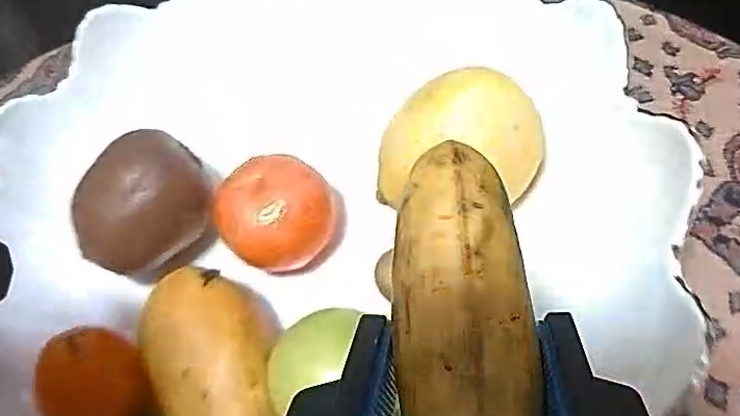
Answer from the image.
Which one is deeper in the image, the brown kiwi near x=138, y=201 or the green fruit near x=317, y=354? The brown kiwi is deeper.
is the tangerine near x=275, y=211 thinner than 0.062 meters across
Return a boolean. True
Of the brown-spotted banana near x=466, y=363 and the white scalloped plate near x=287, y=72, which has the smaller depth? The brown-spotted banana is closer.
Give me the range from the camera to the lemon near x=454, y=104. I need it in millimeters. Around 215 millimeters.
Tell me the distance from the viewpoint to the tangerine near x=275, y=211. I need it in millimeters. 224 millimeters.
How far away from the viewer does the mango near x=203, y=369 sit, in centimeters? Somewhere near 19.0 centimeters.
